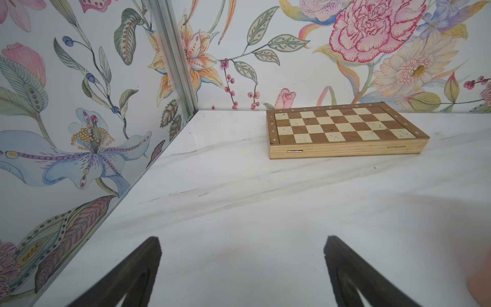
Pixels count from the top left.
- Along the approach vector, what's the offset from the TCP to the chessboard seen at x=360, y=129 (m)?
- around 0.209 m
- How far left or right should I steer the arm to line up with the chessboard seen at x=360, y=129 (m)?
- right 0.197 m
